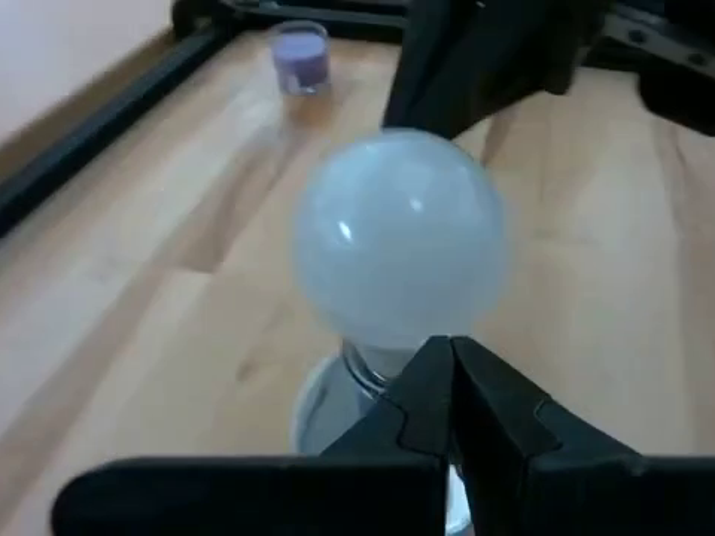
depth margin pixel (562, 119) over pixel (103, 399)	5.4 in
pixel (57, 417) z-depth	9.7 in
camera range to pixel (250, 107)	16.9 in
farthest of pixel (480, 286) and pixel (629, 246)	pixel (629, 246)
